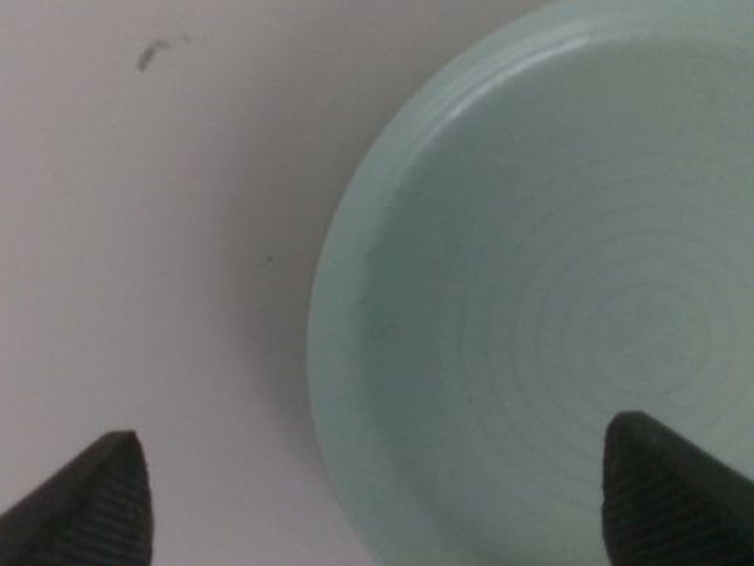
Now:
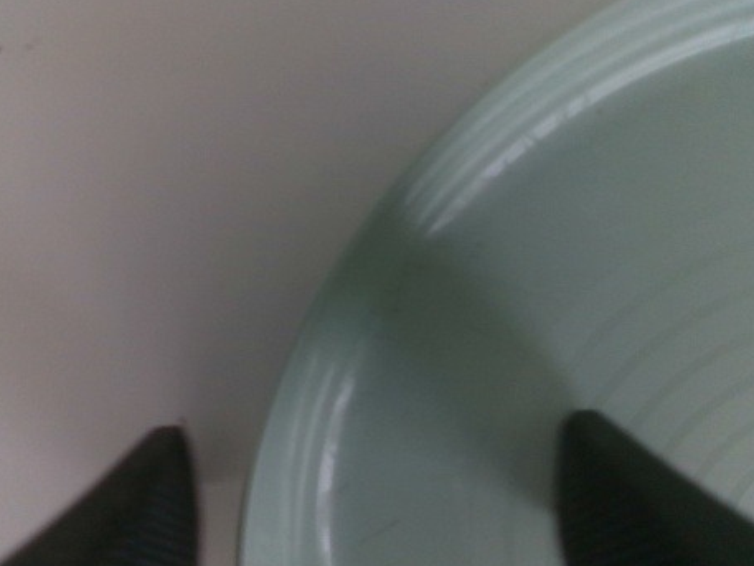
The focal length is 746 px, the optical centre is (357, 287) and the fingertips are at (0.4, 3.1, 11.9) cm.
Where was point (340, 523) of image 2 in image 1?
[360, 325]
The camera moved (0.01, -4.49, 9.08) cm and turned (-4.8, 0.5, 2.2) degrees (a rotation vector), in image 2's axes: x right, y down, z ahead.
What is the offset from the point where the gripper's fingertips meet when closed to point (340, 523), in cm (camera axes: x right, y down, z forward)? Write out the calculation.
In image 1: (360, 325)
Lens distortion: small
Corrected for the turn = (360, 325) rotated by (4.8, -0.5, -2.2) degrees = (354, 262)
Disparity in y = 262 - 523 = -261 px
Pixels from centre = 262 - 287 = -25 px
Depth = (focal length * move down - pixels from centre * move ahead) / disparity = (746 * (-4.49) - (-25) * 9.08) / (-261) = (-3349.54 - (-227)) / (-261) = -3122.54 / (-261) = 12.0 cm
Right of the camera = (x - centre x) * depth / focal length = (340 - 357) * 12.0 / 746 = -0.3 cm
Down from the camera = (y - centre y) * depth / focal length = (523 - 287) * 12.0 / 746 = 3.8 cm
From the fingertips = (right, down, depth) - fingertips = (-0.3, 3.8, 12.0) - (0.4, 3.1, 11.9) = (-0.7, 0.7, 0.1) cm
Would closing now pinch that exact spot? yes
